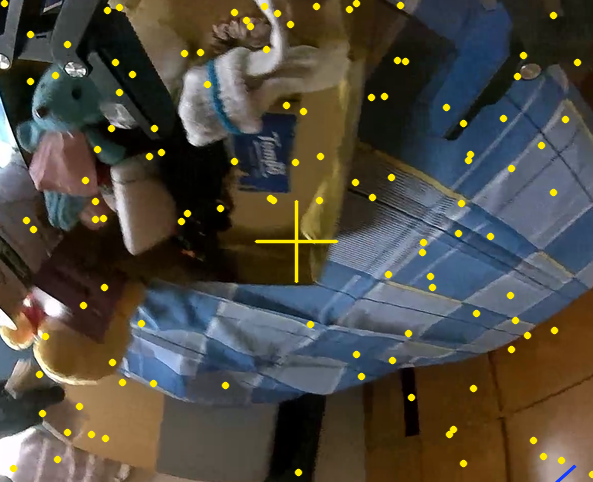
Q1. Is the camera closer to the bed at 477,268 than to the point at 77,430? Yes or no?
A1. no

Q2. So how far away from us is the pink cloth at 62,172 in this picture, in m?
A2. 0.187 meters

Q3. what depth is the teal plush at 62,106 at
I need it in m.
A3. 0.148 meters

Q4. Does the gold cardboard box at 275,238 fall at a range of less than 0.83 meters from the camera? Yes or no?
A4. yes

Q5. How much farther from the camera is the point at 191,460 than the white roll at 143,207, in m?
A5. 0.531 meters

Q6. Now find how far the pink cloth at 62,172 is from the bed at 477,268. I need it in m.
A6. 0.476 meters

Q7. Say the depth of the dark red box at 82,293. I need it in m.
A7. 0.284 meters

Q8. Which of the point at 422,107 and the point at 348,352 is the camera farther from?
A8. the point at 348,352

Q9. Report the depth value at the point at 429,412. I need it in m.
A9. 0.901 meters

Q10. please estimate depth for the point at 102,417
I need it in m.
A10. 0.722 meters

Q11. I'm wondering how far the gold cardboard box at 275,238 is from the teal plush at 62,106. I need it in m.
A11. 0.247 meters

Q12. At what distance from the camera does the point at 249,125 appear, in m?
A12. 0.176 meters

